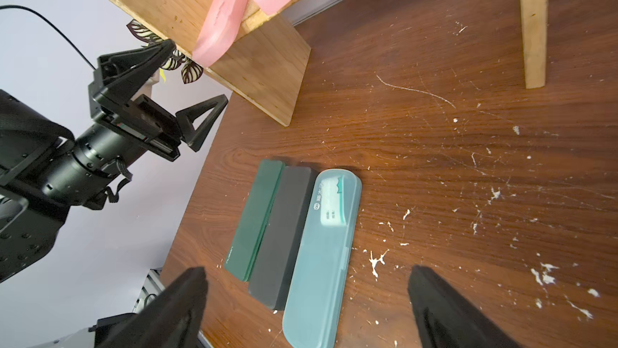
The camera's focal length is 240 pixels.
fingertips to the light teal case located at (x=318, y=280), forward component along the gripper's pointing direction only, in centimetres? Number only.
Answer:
14.2
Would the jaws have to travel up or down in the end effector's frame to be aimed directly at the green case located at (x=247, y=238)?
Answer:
down
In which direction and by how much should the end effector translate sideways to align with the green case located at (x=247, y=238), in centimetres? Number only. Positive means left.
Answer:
9.3
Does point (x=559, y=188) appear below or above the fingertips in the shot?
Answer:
above
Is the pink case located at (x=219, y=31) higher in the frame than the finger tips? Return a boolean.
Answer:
true
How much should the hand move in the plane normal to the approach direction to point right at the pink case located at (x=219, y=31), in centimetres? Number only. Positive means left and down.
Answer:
(9.4, -7.6)
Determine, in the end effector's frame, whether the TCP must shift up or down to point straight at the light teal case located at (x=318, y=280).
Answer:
down
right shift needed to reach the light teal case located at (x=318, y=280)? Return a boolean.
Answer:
true
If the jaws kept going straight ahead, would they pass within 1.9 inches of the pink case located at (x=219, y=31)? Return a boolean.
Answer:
false
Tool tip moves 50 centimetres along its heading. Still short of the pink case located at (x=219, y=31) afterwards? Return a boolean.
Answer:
false
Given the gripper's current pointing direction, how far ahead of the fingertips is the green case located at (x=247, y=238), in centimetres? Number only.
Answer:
24.7
